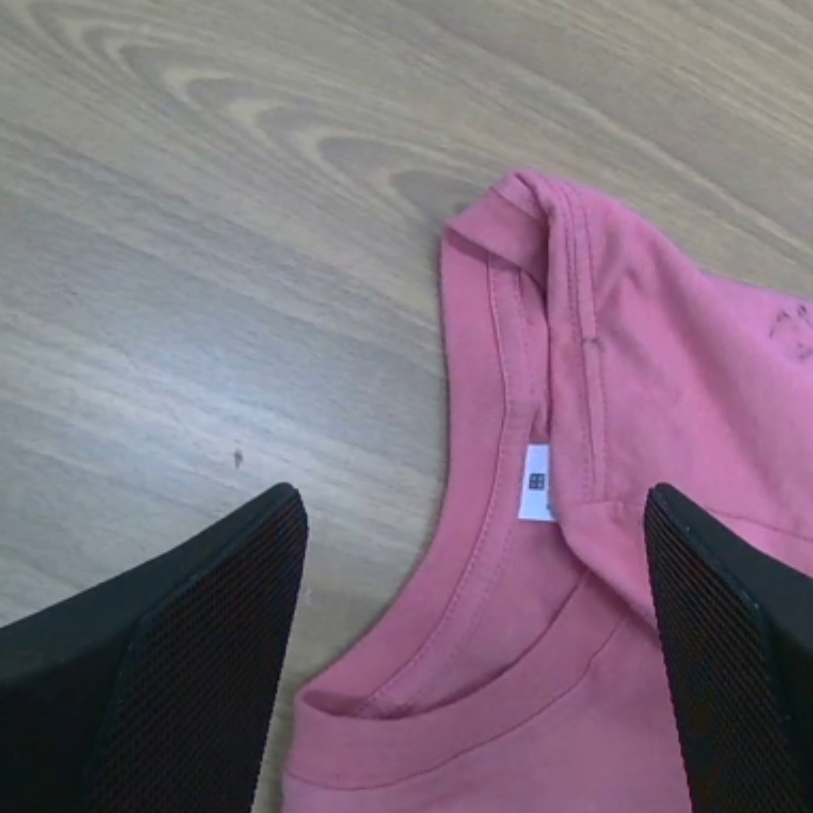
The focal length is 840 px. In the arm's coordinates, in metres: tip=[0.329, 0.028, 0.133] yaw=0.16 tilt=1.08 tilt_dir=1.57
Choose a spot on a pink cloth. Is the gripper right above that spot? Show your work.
Pink cloth: at (487, 752)
Where the gripper would land: (372, 516)
Gap right in the image ≈ 0.038 m
Gap up in the image ≈ -0.074 m
Image right, in the arm's axes = (cos(yaw), sin(yaw)) = (cos(0.16), sin(0.16)) = (0.987, 0.159)
Image up, in the arm's axes = (-sin(yaw), cos(yaw)) = (-0.159, 0.987)
Move = gap right × image right + gap up × image up = 0.038 × (0.987, 0.159) + (-0.074) × (-0.159, 0.987) = (0.049, -0.067) m
Target = tip + move = (0.329, 0.028) + (0.049, -0.067) = (0.378, -0.039) m
Length of the move = √(0.049² + (-0.067)²) = 0.083 m
Lined up (within 0.02 m)? 0.083 ≥ 0.02, so no
